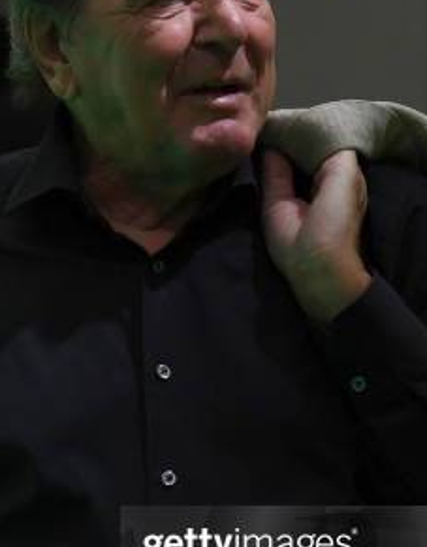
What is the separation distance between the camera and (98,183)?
2530mm

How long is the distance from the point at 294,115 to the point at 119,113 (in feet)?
0.56

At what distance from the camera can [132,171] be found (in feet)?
8.16

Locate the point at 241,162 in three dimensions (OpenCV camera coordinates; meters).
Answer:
(0.03, -0.10, 2.46)

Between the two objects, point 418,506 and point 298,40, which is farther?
point 298,40

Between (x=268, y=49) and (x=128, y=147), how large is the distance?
154 mm

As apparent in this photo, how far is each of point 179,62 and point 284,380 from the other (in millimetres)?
300

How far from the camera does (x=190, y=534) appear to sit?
2376 mm

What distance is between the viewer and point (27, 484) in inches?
93.2

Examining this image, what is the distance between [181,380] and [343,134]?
274mm

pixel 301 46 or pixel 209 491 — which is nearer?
pixel 209 491

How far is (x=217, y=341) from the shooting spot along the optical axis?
241cm

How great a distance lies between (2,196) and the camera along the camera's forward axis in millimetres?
2531

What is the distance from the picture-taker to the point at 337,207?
2.38 metres

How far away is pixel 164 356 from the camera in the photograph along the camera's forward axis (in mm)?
2399

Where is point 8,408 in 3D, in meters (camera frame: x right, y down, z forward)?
(-0.18, 0.12, 2.40)

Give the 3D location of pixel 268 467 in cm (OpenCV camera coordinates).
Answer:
(5, 17, 236)

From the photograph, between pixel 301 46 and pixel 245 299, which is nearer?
pixel 245 299

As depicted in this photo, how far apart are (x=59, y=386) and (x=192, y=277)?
16 centimetres

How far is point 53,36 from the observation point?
259cm

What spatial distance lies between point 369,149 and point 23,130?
4.34 meters
